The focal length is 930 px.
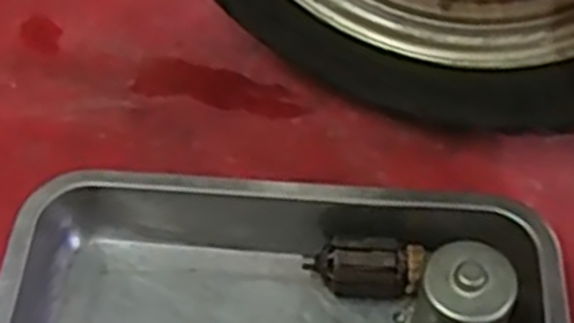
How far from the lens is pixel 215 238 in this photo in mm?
577

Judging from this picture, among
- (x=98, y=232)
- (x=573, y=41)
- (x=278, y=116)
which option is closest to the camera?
(x=573, y=41)

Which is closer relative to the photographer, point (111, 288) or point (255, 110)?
point (111, 288)

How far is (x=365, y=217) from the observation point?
0.584m

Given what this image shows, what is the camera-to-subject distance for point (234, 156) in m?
0.631

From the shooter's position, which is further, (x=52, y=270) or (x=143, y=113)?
(x=143, y=113)

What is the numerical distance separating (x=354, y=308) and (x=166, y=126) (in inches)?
7.44

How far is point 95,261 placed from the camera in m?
0.571

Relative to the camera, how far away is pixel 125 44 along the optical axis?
687mm

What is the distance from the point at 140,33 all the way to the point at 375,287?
11.09 inches

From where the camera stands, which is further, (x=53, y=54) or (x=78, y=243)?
(x=53, y=54)

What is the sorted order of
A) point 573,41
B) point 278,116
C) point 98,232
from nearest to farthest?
1. point 573,41
2. point 98,232
3. point 278,116

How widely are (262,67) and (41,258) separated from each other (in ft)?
0.719

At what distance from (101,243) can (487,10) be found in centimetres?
27.6

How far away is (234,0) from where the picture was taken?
61.5cm

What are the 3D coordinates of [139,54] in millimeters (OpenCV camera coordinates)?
(-109, -78, 682)

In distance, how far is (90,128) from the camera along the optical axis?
25.20 inches

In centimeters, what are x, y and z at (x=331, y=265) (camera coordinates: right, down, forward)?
(2.6, 6.1, 54.3)

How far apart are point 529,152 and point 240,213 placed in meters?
0.200

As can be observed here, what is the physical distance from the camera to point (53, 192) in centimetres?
54.8

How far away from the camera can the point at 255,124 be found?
0.641 m

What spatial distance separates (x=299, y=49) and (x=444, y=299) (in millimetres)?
216

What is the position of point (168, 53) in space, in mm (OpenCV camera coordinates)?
(-87, -79, 682)
